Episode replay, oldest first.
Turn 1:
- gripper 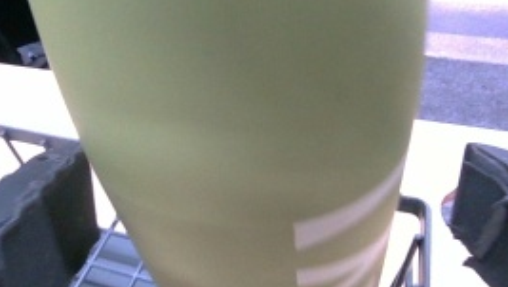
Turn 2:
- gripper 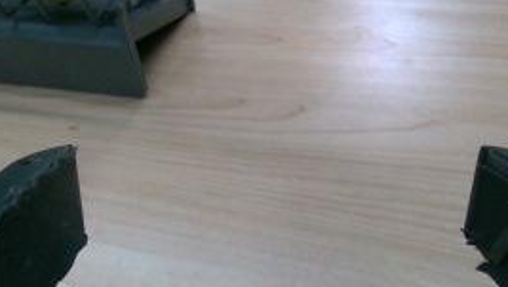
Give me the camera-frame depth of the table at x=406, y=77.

About 23.7 cm

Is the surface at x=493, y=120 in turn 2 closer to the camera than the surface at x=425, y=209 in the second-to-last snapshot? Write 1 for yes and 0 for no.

0

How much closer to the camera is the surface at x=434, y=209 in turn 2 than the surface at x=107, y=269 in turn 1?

8.4 cm

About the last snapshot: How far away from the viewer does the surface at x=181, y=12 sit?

About 28.6 cm

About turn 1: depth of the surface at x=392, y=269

About 25.4 cm

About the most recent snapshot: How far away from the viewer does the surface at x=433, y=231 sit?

About 17.7 cm

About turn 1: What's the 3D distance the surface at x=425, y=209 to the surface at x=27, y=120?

About 35.9 cm

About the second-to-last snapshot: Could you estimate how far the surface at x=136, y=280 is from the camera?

About 26.2 cm

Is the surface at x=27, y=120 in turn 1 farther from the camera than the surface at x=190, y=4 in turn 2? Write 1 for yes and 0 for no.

1

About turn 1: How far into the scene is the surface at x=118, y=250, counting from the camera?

About 27.7 cm

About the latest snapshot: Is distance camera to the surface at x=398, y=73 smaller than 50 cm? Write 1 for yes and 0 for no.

1

